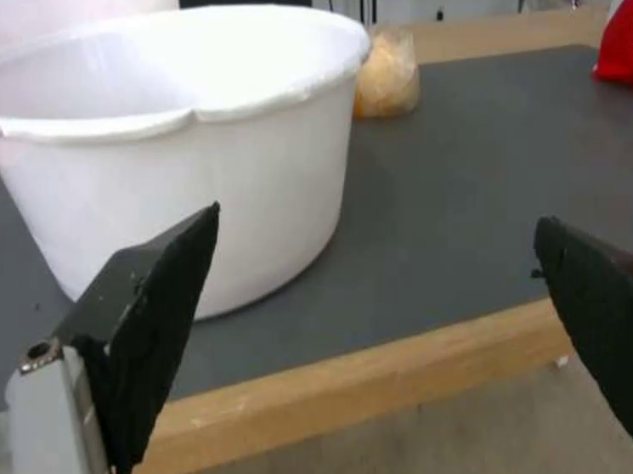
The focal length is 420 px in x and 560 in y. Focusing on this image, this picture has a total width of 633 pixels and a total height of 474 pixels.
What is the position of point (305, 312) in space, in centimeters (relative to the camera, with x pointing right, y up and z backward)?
(-0.6, -3.1, -22.6)

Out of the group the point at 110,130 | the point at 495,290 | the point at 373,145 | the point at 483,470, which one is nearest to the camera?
the point at 110,130

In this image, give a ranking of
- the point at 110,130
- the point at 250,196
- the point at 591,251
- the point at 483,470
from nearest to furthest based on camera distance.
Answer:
the point at 591,251 < the point at 110,130 < the point at 250,196 < the point at 483,470

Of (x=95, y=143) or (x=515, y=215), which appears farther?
(x=515, y=215)

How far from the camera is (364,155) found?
358mm

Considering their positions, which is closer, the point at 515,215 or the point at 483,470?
the point at 515,215

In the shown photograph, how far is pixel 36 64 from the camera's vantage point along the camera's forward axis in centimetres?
28.0

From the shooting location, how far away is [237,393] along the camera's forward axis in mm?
196

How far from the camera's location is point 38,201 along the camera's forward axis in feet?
0.632

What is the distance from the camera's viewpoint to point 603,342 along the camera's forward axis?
0.091 meters

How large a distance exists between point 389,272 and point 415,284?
1.7cm

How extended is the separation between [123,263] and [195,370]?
0.386 feet

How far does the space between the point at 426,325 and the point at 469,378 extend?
3.3cm

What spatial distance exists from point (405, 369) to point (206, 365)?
9.9 cm

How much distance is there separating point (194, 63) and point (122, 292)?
289 mm

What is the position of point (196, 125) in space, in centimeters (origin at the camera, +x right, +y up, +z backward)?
(-4.8, 3.4, -16.7)

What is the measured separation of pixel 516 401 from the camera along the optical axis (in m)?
1.175

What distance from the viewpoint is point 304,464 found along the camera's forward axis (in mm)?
1086

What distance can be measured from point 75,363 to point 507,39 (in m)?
0.727

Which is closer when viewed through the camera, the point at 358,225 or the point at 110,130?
the point at 110,130

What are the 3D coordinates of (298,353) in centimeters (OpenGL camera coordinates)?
(-0.9, -4.4, -20.8)

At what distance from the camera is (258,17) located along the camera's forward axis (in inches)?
13.19

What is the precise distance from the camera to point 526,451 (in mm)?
1073
